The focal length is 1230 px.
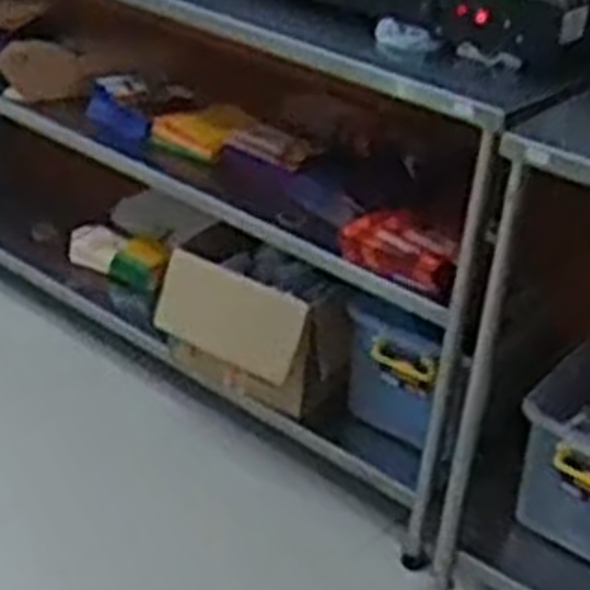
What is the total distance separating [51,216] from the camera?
2.65 meters

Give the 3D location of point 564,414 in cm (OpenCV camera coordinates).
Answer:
(43.1, 18.9, 205.9)

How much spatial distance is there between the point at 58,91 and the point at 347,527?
994mm

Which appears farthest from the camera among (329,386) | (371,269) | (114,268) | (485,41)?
(114,268)

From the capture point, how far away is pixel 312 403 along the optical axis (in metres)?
2.29

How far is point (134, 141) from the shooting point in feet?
7.65

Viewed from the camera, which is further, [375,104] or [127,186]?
[127,186]

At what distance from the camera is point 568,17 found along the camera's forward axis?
5.581ft

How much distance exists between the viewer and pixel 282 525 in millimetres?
2501

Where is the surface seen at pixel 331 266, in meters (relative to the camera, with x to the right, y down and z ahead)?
(0.061, -0.050, 2.116)

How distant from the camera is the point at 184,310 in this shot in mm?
2329

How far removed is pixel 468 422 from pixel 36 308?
1194 mm

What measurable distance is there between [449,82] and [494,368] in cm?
44.7

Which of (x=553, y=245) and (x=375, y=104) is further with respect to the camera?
(x=375, y=104)

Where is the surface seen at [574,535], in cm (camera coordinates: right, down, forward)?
(43.4, 37.3, 202.7)

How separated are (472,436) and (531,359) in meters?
0.15

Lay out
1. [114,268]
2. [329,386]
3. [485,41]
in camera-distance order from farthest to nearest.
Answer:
[114,268] → [329,386] → [485,41]

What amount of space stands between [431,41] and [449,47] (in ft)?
0.10

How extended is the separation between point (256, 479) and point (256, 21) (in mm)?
964

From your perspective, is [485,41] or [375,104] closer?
[485,41]

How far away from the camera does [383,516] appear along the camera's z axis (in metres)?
2.29

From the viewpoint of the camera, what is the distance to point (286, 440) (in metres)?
2.39

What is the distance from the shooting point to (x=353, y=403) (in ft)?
7.35
